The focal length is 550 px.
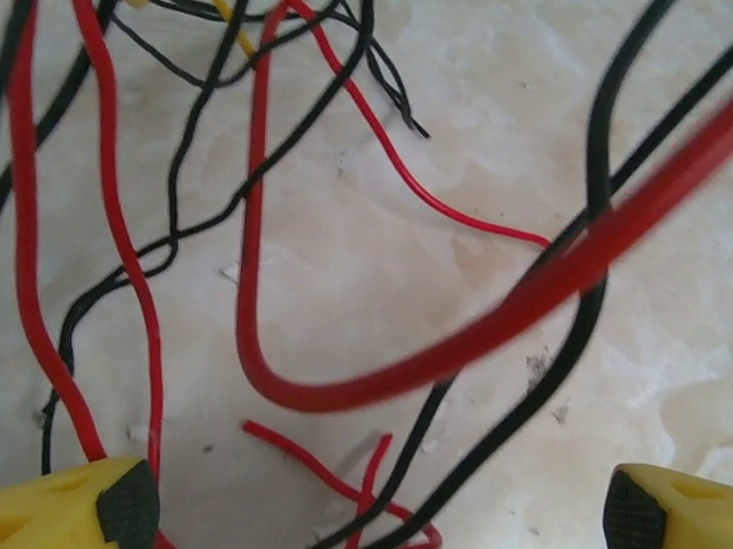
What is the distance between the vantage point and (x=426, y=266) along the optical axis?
0.186m

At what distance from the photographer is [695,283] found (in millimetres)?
218

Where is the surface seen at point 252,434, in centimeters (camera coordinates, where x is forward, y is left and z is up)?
(14.9, 3.1, -4.3)

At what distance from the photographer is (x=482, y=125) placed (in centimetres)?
22.2

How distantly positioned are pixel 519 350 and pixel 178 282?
0.361ft

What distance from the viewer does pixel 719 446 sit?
0.616 ft

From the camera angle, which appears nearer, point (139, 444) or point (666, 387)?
point (139, 444)

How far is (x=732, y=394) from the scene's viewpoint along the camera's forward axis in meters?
0.199

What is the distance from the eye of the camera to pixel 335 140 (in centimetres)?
19.8

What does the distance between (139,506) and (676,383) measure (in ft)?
0.597

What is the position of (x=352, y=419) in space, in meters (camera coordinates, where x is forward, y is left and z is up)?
(0.158, 0.004, -0.042)

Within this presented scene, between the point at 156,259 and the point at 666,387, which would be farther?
the point at 666,387

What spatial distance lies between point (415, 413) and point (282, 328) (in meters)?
0.047

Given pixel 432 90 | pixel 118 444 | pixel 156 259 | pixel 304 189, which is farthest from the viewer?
pixel 432 90

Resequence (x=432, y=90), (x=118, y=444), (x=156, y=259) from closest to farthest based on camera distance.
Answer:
(x=118, y=444), (x=156, y=259), (x=432, y=90)

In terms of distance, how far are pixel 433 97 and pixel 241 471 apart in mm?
156

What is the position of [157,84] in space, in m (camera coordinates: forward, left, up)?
(0.187, 0.070, 0.064)

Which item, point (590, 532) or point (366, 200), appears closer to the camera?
point (590, 532)

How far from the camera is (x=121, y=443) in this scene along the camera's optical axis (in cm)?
13.9

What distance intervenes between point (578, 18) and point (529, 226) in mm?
134

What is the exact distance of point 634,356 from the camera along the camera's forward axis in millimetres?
194

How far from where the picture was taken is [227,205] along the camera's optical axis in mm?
175

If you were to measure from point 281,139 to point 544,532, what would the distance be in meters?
0.151
